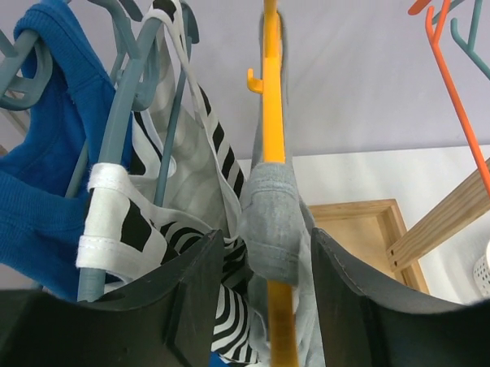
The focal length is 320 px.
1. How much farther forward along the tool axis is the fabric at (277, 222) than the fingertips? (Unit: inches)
0.2
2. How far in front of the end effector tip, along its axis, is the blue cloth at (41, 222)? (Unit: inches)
0.9
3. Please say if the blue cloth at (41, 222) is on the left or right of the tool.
left
